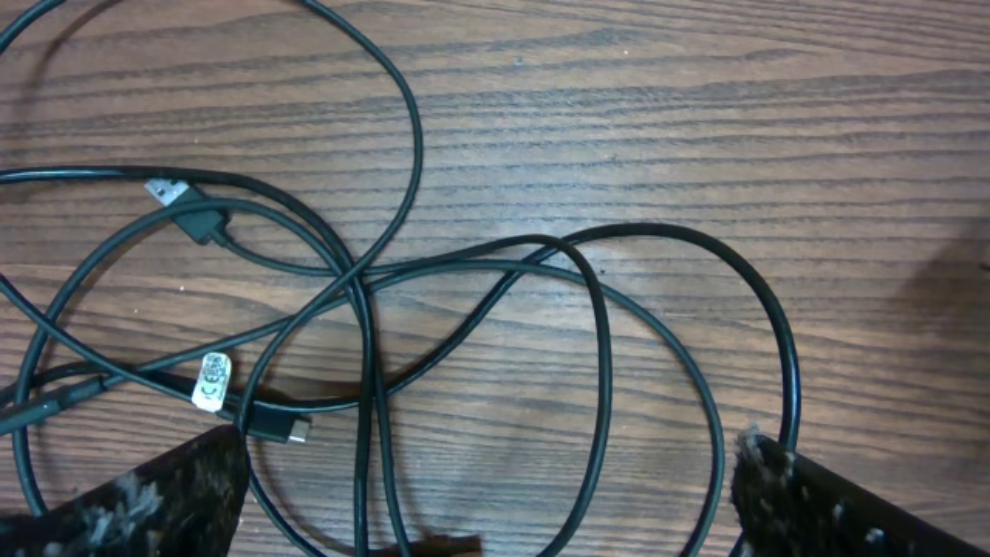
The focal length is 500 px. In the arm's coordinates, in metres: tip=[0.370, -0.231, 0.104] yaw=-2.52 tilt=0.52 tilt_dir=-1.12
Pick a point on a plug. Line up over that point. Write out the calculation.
Plug: at (204, 223)
Where the gripper would land: (468, 376)
Offset right in the picture ≈ -0.102 m
Offset up in the picture ≈ 0.060 m
Picture right, in the arm's axes = (cos(yaw), sin(yaw)) = (cos(-2.52), sin(-2.52)) = (-0.813, -0.582)
Picture up, in the arm's axes = (-sin(yaw), cos(yaw)) = (0.582, -0.813)
Move = offset right × picture right + offset up × picture up = -0.102 × (-0.813, -0.582) + 0.060 × (0.582, -0.813) = (0.118, 0.011) m
Goal = tip + move = (0.370, -0.231) + (0.118, 0.011) = (0.488, -0.220) m
Distance to move = √(0.118² + 0.011²) = 0.119 m
Lined up before moving (within 0.02 m)? 0.119 ≥ 0.02, so no
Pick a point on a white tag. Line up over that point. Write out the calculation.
White tag: at (214, 372)
Where the gripper would land: (468, 376)
Offset right in the picture ≈ -0.095 m
Offset up in the picture ≈ 0.003 m
Picture right, in the arm's axes = (cos(yaw), sin(yaw)) = (cos(-2.52), sin(-2.52)) = (-0.813, -0.582)
Picture up, in the arm's axes = (-sin(yaw), cos(yaw)) = (0.582, -0.813)
Move = offset right × picture right + offset up × picture up = -0.095 × (-0.813, -0.582) + 0.003 × (0.582, -0.813) = (0.079, 0.053) m
Goal = tip + move = (0.370, -0.231) + (0.079, 0.053) = (0.449, -0.178) m
Distance to move = √(0.079² + 0.053²) = 0.095 m
Lined up before moving (within 0.02 m)? 0.095 ≥ 0.02, so no
